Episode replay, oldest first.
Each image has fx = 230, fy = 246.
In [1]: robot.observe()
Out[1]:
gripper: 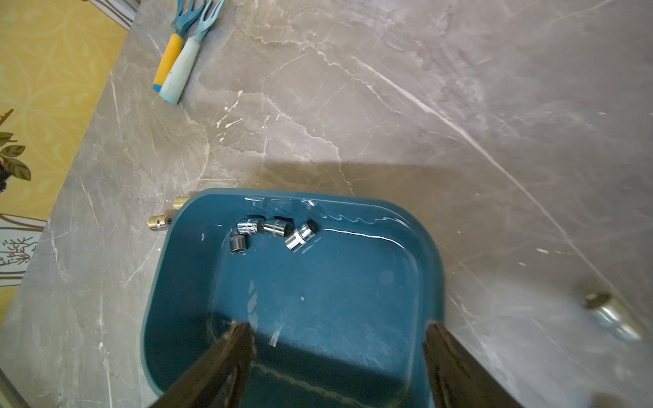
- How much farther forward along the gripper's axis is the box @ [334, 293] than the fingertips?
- 3.9 in
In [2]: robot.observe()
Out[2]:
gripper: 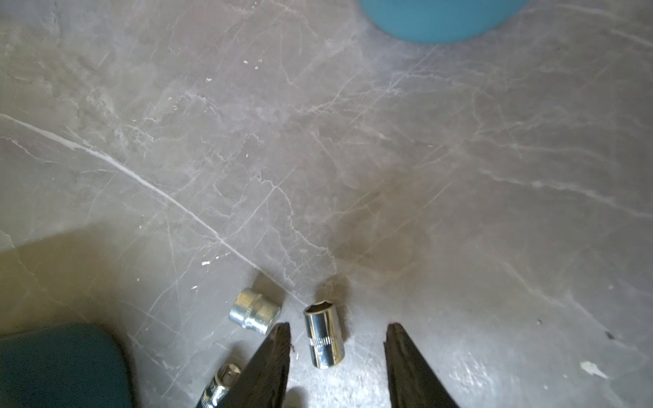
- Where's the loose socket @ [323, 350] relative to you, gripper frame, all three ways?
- Left 0.1 in, then down 1.0 in, then forward 0.4 in
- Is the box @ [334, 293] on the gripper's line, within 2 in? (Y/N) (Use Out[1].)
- N
